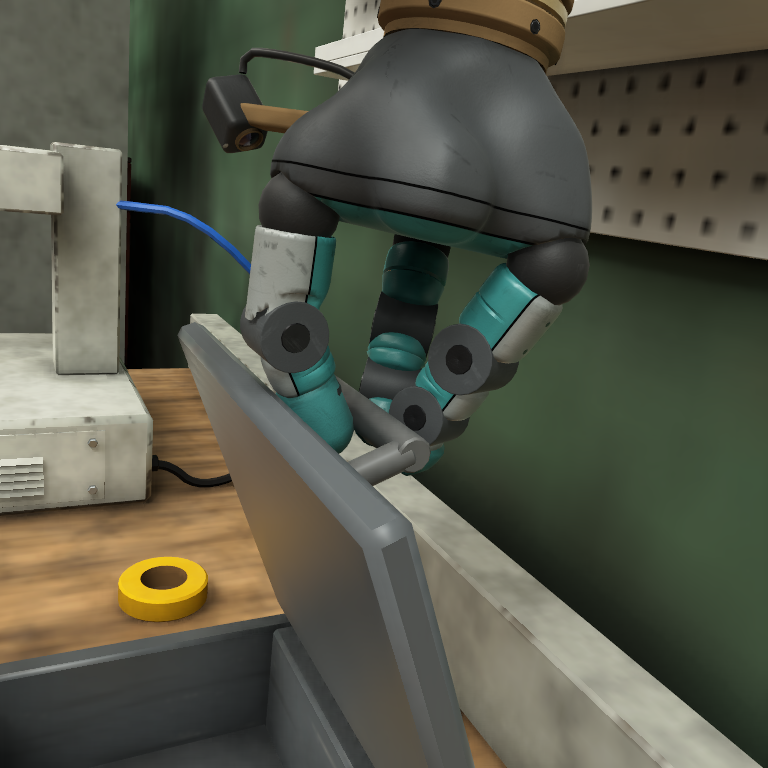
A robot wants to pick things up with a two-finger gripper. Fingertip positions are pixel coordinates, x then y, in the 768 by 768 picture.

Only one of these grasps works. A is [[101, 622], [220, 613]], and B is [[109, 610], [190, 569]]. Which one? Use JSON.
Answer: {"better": "B", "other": "slips"}

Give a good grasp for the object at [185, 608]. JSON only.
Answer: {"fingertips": [[105, 597], [218, 592]]}

